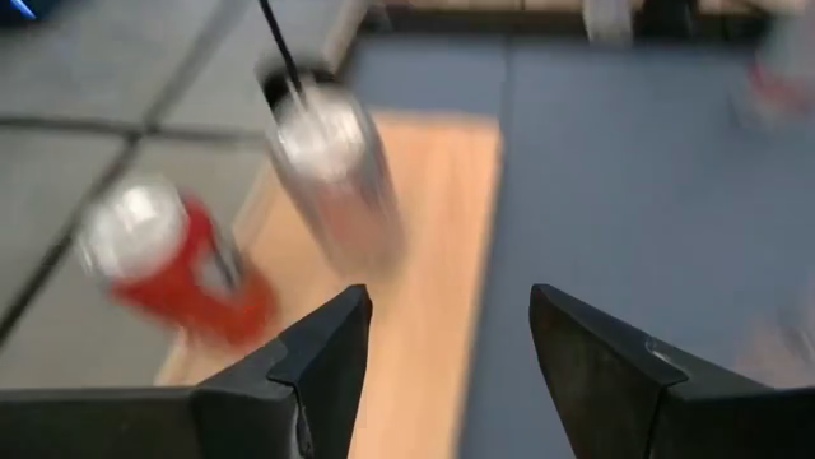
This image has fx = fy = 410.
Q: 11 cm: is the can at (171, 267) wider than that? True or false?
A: False.
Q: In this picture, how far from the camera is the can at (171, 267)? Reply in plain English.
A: Looks like 19.2 cm.
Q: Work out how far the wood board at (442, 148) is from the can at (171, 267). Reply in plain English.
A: 24.6 cm
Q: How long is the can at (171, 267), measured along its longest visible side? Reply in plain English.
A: Maybe 11.6 cm.
